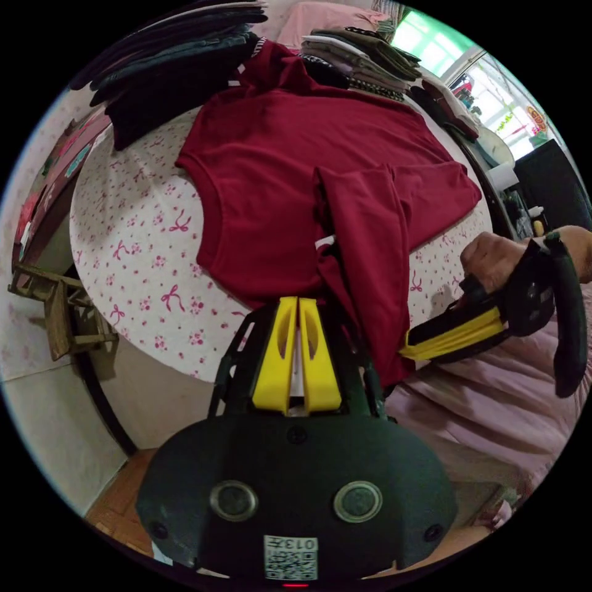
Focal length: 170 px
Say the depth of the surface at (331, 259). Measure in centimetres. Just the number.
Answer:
15.7
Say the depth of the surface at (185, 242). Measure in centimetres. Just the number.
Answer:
14.7
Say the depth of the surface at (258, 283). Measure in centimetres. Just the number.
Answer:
15.1
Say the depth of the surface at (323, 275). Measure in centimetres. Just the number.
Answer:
15.9
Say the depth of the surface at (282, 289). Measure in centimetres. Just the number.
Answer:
15.4
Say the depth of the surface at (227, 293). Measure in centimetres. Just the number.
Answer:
15.2
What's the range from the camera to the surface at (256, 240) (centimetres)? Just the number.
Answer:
15.6
